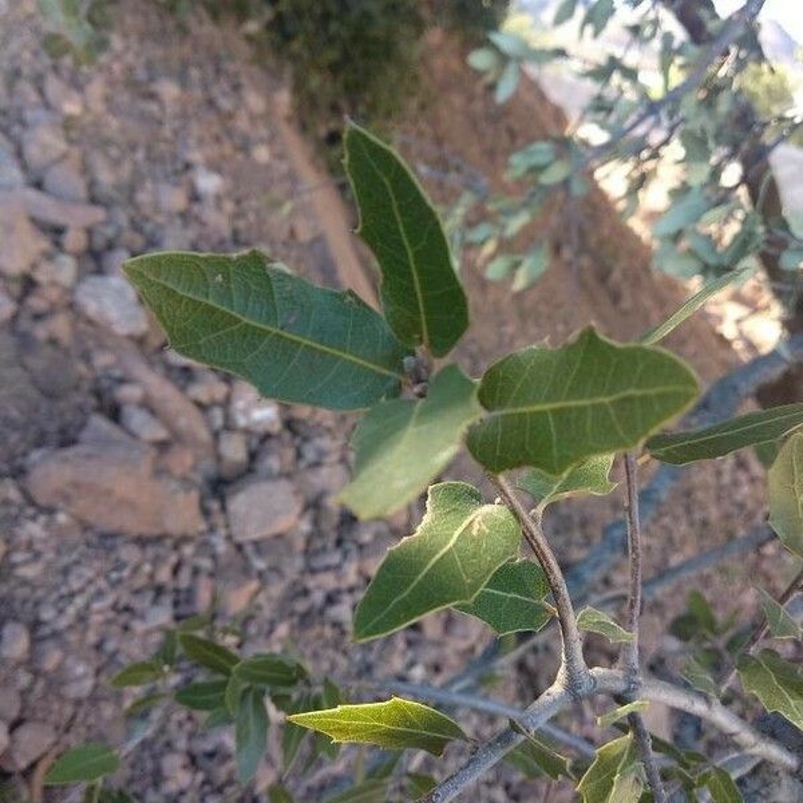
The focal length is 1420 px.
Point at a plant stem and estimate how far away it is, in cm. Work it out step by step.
Location: (633, 628)
Edge pixels: (625, 454), (657, 802)
Size in pixels = √((657 − 625)² + (802 − 454)²) = 349 px
Physical size ≈ 6.7 cm
Depth = focal length × physical size ÷ size in pixels = 1420 × 6.7 ÷ 349 = 27.3 cm
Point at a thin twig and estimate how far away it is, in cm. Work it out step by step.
Location: (556, 586)
Edge pixels: (502, 477), (585, 685)
Size in pixels = √((585 − 502)² + (685 − 477)²) = 224 px
Physical size ≈ 3.9 cm
Depth = focal length × physical size ÷ size in pixels = 1420 × 3.9 ÷ 224 = 24.7 cm
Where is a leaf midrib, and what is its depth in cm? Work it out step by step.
Location: (277, 329)
Edge pixels: (130, 268), (403, 378)
Size in pixels = √((403 − 130)² + (378 − 268)²) = 294 px
Physical size ≈ 4.8 cm
Depth = focal length × physical size ÷ size in pixels = 1420 × 4.8 ÷ 294 = 23.2 cm
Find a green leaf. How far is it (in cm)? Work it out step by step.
Location: (272, 327)
Edge pixels: (125, 268), (400, 380)
Size in pixels = √((400 − 125)² + (380 − 268)²) = 297 px
Physical size ≈ 4.8 cm
Depth = focal length × physical size ÷ size in pixels = 1420 × 4.8 ÷ 297 = 22.9 cm
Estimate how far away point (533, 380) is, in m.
0.214
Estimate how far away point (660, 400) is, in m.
0.198
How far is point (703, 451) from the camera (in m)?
0.267
